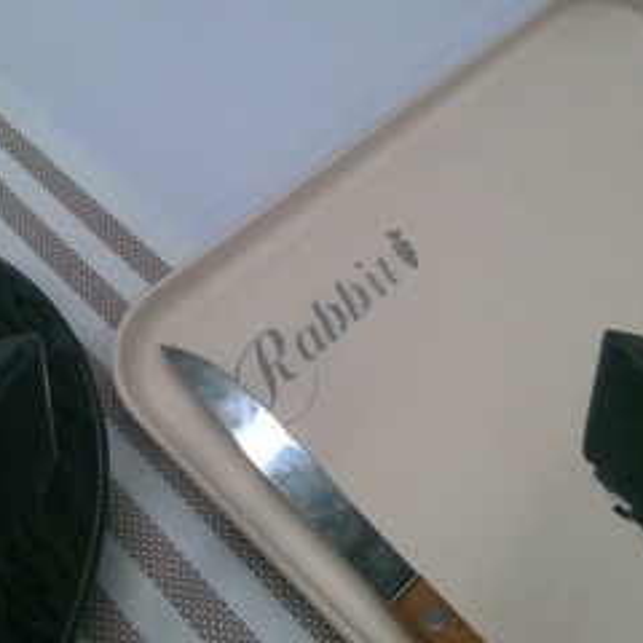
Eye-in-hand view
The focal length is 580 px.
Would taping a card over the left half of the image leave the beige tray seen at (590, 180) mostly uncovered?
yes
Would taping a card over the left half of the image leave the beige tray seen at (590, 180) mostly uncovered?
yes
